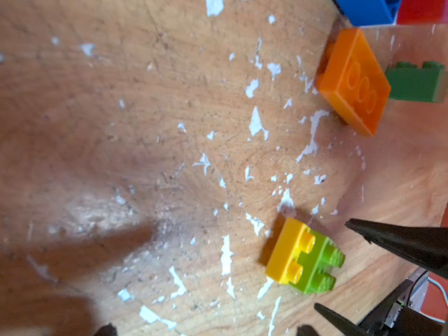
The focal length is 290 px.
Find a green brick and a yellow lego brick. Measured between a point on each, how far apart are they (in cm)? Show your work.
Green brick: at (416, 83), depth ≈ 19.2 cm
Yellow lego brick: at (296, 241), depth ≈ 15.1 cm
Gap in the image plane ≈ 12.9 cm
Depth gap = 19.2 − 15.1 = 4.1 cm
Distance = √(gap in the image plane² + depth gap²) = √(12.9² + 4.1²) = 13.5 cm
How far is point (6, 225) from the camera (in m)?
0.074
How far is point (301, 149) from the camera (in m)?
0.156
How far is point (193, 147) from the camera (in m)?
0.107
